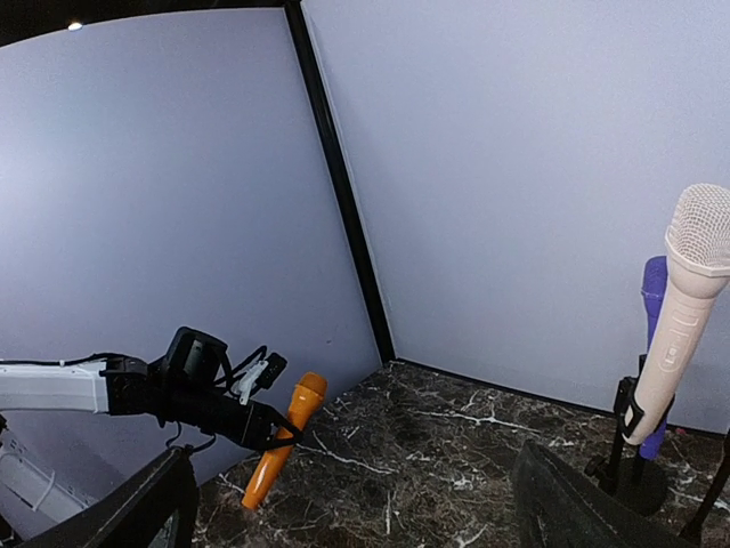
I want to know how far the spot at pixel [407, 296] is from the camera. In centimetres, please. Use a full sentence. The spot at pixel [407, 296] lies at roughly 90.7cm from the camera.
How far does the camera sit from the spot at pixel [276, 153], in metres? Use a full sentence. Measured from the camera, the spot at pixel [276, 153] is 0.820m away.
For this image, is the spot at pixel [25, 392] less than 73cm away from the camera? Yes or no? Yes.
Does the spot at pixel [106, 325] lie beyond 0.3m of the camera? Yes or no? Yes.
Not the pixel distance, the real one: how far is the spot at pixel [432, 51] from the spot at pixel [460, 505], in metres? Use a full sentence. The segment joining the spot at pixel [432, 51] and the spot at pixel [460, 505] has a length of 0.751m.
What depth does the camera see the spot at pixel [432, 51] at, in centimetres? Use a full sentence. The spot at pixel [432, 51] lies at roughly 61.0cm from the camera.
